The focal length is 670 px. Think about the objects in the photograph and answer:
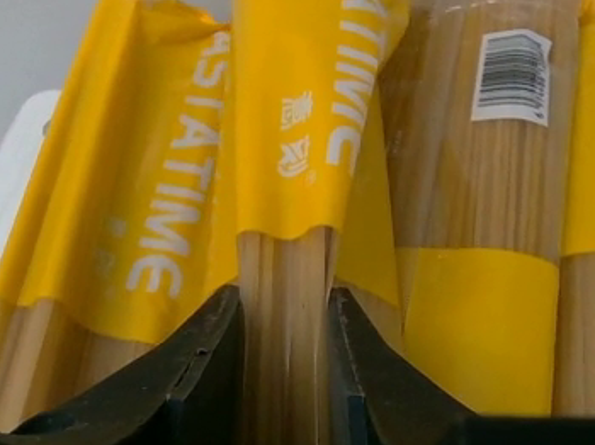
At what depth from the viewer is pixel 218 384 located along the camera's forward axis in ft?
0.364

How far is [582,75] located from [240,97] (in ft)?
0.430

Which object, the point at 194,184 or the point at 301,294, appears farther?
the point at 194,184

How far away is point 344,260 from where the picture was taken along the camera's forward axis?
158mm

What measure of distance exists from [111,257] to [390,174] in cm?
8.8

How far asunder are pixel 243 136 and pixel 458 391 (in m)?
0.084

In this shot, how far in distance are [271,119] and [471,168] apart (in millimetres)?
74

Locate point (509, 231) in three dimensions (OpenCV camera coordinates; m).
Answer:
(0.061, 0.003, 0.190)

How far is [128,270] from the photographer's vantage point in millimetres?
188

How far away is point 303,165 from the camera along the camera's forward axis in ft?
0.501

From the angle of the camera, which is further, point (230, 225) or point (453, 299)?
point (453, 299)

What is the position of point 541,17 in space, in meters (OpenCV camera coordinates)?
(0.085, -0.072, 0.230)

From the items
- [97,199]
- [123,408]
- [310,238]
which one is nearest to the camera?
[123,408]

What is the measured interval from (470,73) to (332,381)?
0.140m

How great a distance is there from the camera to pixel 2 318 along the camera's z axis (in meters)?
0.169

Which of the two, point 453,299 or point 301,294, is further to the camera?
point 453,299

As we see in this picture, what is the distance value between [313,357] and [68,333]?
7.4 cm

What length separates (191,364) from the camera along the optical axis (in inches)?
3.88

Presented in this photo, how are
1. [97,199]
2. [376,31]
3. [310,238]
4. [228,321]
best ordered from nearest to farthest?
[228,321], [310,238], [376,31], [97,199]

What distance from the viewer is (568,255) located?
0.630ft

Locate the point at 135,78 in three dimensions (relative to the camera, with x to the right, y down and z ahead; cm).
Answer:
(-5.3, -4.7, 22.0)

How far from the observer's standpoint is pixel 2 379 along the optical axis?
16.2 centimetres

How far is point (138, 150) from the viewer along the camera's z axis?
8.23 inches
